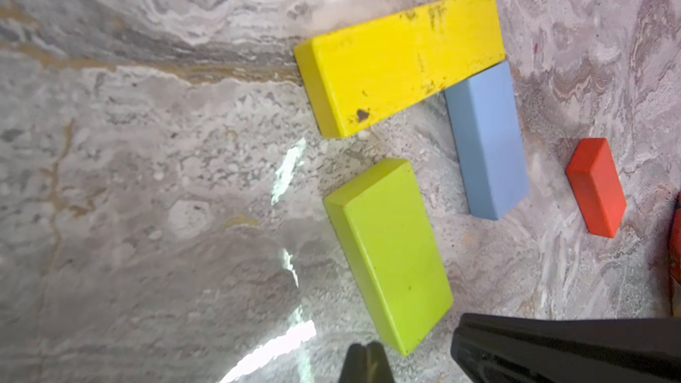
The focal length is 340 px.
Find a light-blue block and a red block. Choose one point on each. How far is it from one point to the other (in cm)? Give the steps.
Light-blue block: pixel (481, 101), depth ≈ 13.8 cm
Red block: pixel (591, 171), depth ≈ 20.1 cm
Difference in the image plane ≈ 9.2 cm
Depth difference = 20.1 - 13.8 = 6.3 cm
Distance = √(difference in the image plane² + depth difference²) = √(9.2² + 6.3²) = 11.2 cm
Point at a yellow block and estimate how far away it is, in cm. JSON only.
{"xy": [378, 65], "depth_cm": 10.7}
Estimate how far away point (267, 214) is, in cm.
10.4
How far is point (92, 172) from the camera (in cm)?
7.9
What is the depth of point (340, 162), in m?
0.118
